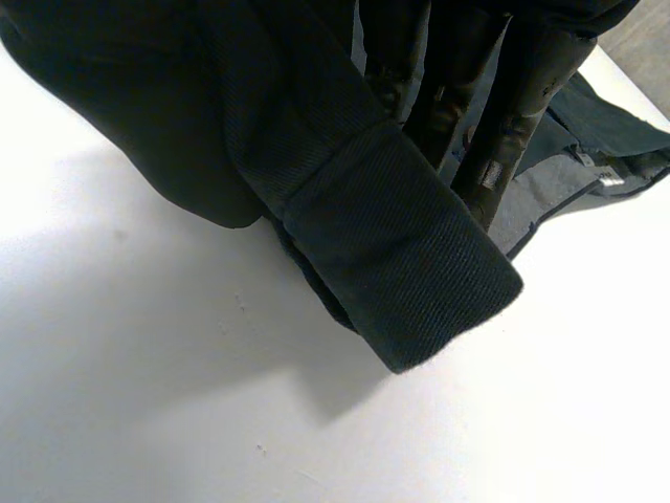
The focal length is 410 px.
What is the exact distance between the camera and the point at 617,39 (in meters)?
0.600

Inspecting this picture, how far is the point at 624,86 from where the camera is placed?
0.563 metres

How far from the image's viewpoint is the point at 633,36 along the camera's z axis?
58.4 cm

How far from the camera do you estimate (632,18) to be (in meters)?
0.582
